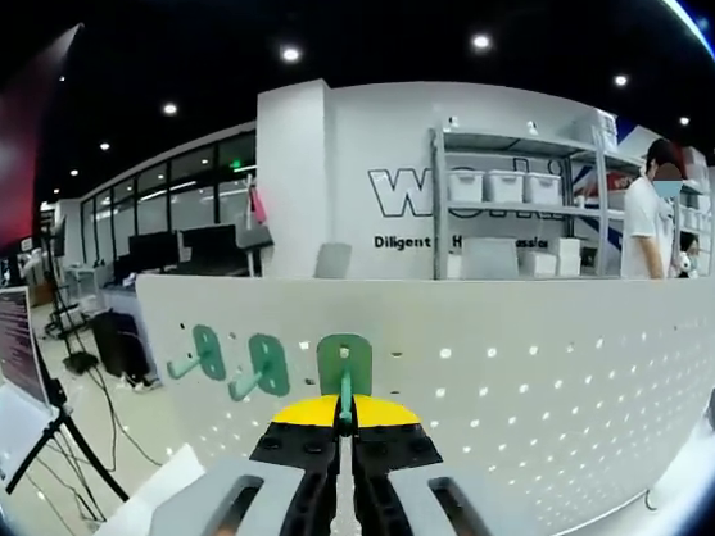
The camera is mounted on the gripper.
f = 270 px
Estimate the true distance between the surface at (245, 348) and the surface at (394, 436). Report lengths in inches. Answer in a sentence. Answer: From the surface at (245, 348) to the surface at (394, 436) it is 4.7 in.
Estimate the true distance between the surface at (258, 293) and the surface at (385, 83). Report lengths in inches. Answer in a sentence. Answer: From the surface at (258, 293) to the surface at (385, 83) it is 113.5 in.
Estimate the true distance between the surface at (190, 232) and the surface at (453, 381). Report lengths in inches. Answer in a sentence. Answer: From the surface at (190, 232) to the surface at (453, 381) it is 147.5 in.
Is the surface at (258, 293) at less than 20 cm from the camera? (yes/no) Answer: yes
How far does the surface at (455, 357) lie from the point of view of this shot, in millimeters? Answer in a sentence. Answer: From where the picture was taken, the surface at (455, 357) is about 131 mm away.
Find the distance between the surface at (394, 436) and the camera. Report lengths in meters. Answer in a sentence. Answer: In this image, the depth of the surface at (394, 436) is roughly 0.073 m.
